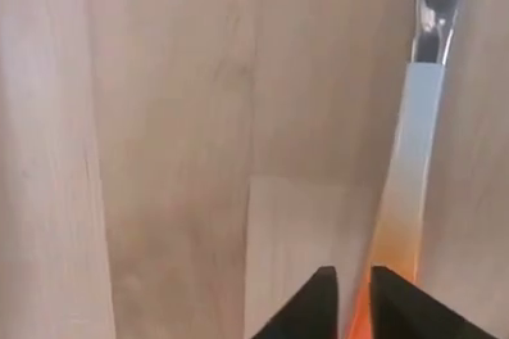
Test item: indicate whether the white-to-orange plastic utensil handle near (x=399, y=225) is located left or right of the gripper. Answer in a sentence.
With respect to the fingers, the white-to-orange plastic utensil handle near (x=399, y=225) is located on the right.
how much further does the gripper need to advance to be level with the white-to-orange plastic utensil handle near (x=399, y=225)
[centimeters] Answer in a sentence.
The fingertips would come level with the white-to-orange plastic utensil handle near (x=399, y=225) after a forward move of 1.1 cm.
